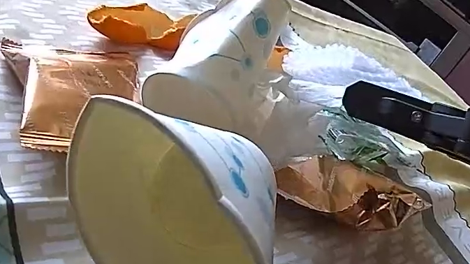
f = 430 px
The bronze snack wrapper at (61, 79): which way does the gold packet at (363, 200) have to move to get there, right or left?
=> left
The paper cup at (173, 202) is the destination. Which way should the gold packet be pushed: left or right?
=> left
Answer farther or closer: relative to the camera, which way must the paper cup move to reach the gold packet?
=> farther
